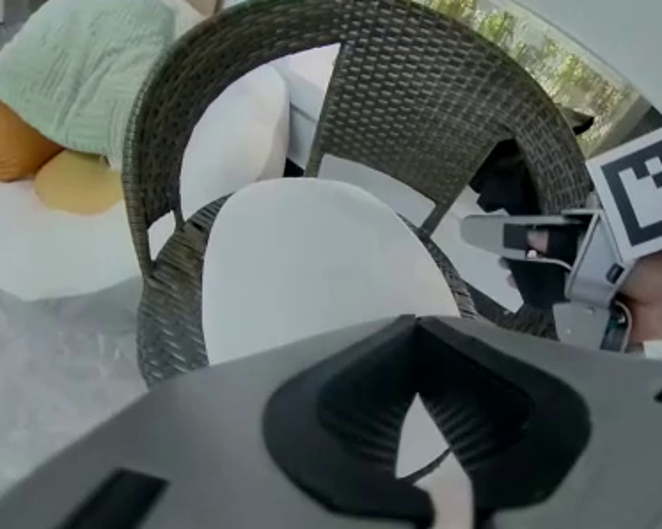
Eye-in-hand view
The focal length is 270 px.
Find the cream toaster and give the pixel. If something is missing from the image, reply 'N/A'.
N/A

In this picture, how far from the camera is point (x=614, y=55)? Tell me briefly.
Estimated at 25.5 centimeters.

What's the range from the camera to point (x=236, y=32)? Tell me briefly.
25.2 centimeters or so.

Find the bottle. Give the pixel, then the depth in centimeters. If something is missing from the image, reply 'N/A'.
N/A

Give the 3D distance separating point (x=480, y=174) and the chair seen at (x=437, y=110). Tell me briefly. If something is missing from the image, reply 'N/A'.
Close to 18.0 centimeters.

